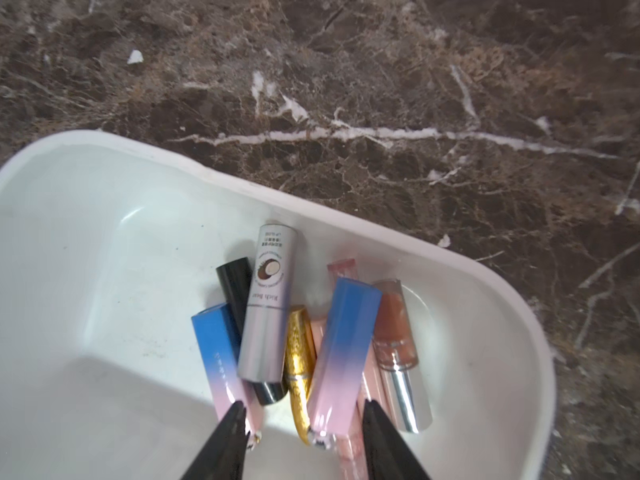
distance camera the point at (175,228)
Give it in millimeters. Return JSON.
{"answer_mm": 168}
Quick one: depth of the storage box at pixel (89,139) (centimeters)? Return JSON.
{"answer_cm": 10.6}
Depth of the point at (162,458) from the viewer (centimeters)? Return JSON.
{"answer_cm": 15.3}
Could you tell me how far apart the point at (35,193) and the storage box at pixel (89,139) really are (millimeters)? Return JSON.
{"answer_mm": 40}
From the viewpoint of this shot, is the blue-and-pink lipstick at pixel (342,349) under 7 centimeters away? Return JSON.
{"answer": false}
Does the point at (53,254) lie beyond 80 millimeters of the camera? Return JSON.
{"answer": true}
